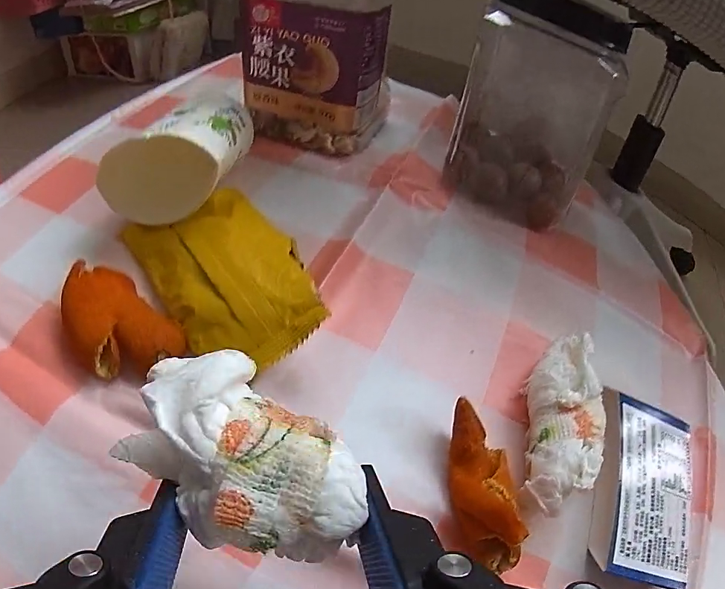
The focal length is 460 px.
- depth gap point [75, 23] vs point [83, 246]: 64 centimeters
- front-most of point [226, 576], point [656, 497]: Point [226, 576]
- point [413, 469] range from camera: 18 centimeters
- lens-to-point [56, 179] distance: 28 centimeters
- point [394, 141] distance from lens: 34 centimeters
- point [226, 576] / point [75, 23] distance: 130 centimeters
